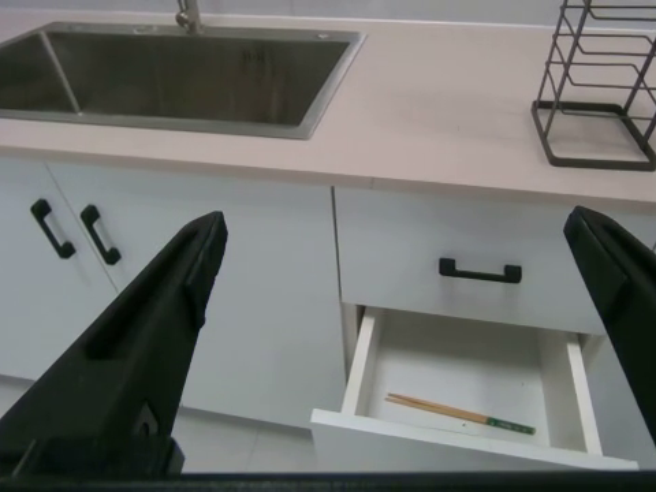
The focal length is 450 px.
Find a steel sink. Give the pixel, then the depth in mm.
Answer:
(166,75), 973 mm

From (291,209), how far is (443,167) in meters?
0.190

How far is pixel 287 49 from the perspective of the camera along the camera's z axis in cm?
86.9

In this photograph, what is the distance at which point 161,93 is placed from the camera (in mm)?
1001

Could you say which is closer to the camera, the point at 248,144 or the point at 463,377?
the point at 248,144

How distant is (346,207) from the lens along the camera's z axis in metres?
0.538

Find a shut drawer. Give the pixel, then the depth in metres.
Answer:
(481,271), 0.558 metres

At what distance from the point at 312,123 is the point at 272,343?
1.238ft

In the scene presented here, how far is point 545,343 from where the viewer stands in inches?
28.17

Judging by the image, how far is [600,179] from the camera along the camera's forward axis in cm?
45.9

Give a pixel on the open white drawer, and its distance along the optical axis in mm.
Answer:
[358,369], 621 mm

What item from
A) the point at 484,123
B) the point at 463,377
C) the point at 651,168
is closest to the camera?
the point at 651,168

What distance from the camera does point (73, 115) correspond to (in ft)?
2.126

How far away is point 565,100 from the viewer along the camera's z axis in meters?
0.605

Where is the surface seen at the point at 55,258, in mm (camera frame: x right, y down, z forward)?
(-429, 21, 752)

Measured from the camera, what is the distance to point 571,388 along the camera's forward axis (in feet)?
1.930

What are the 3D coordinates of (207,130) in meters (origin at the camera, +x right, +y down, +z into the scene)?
(-0.153, -0.147, 0.591)

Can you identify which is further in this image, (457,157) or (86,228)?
(86,228)

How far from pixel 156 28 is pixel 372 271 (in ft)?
2.387

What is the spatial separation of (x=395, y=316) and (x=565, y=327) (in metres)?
0.314

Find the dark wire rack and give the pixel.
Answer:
(610, 82)
